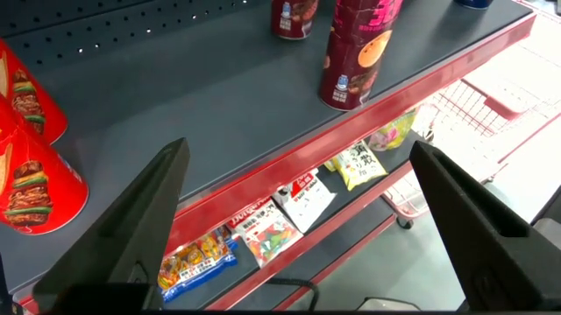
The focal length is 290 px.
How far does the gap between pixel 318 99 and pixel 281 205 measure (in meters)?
0.393

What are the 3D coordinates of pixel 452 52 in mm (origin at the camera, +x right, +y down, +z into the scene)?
(268, -172, 442)

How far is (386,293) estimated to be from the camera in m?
1.178

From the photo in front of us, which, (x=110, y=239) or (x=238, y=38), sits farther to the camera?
(x=238, y=38)

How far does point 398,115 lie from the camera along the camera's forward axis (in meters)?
0.412

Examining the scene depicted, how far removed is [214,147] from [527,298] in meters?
0.288

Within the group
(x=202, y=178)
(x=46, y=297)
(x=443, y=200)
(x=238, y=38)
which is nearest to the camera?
(x=46, y=297)

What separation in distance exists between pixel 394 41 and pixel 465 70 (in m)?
0.132

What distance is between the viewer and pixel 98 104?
358 mm

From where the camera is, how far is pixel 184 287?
1.954 ft

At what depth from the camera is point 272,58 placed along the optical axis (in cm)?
42.3

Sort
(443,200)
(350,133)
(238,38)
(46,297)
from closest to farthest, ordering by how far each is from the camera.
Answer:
(46,297), (443,200), (350,133), (238,38)

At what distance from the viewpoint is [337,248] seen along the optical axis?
43.31 inches

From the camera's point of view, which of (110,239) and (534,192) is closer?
(110,239)

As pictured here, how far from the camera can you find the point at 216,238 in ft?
2.136

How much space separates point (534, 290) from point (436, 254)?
1.446 metres

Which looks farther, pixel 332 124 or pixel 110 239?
pixel 332 124

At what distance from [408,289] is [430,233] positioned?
0.299 meters

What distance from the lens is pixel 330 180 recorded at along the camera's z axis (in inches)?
31.01

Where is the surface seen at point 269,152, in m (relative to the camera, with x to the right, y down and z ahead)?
(-0.012, -0.010, 0.316)

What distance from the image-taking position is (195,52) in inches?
16.84

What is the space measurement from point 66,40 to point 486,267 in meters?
0.504

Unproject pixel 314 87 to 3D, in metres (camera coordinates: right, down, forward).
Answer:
(0.045, -0.101, 0.384)
